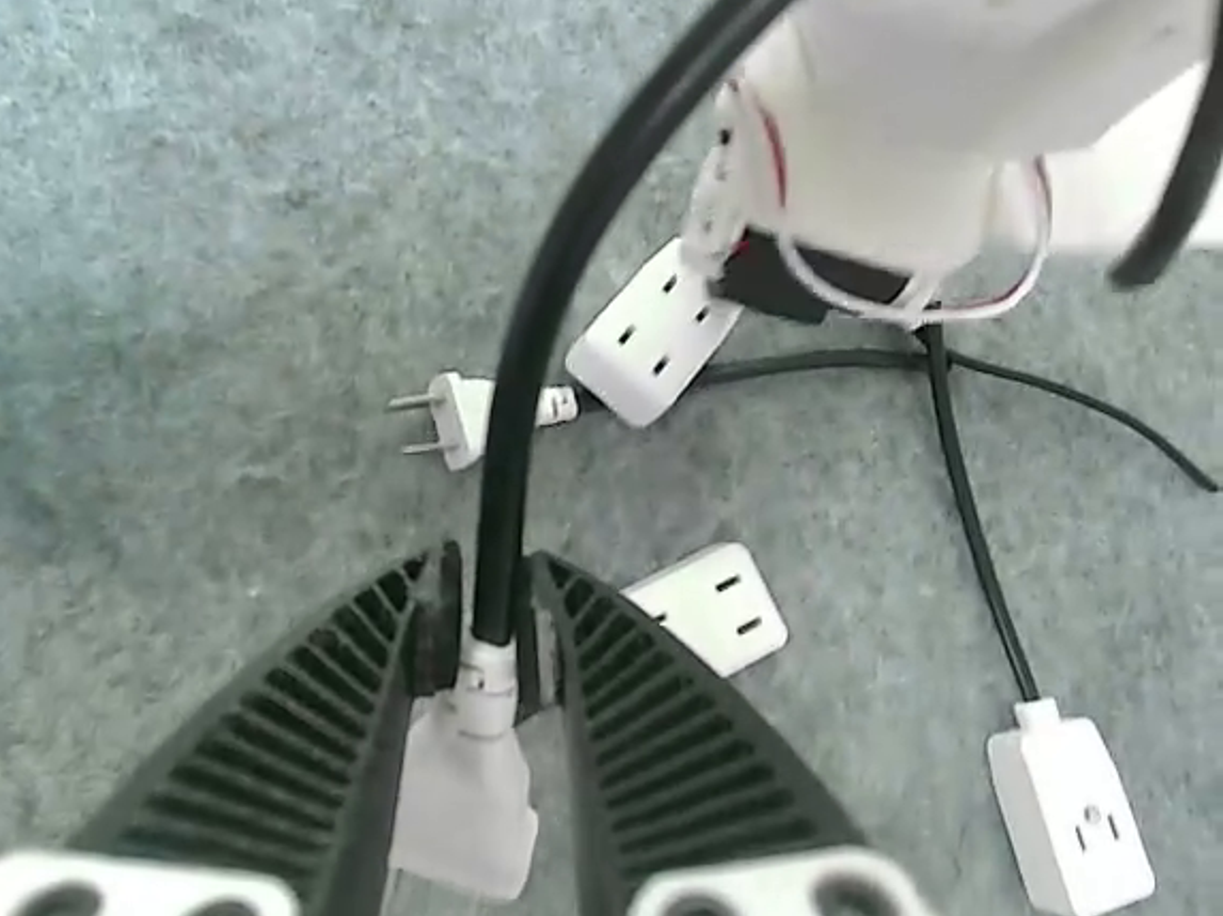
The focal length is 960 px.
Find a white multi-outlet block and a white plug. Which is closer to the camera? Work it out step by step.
White multi-outlet block: at (649, 342), depth ≈ 24.8 cm
White plug: at (464, 797), depth ≈ 12.7 cm
Compare the depths: 12.7 < 24.8
Closer to the camera: white plug
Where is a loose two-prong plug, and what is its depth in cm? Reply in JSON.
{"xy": [459, 421], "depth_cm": 23.9}
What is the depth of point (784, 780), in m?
0.089
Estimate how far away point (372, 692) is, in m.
0.100
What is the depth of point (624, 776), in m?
0.091
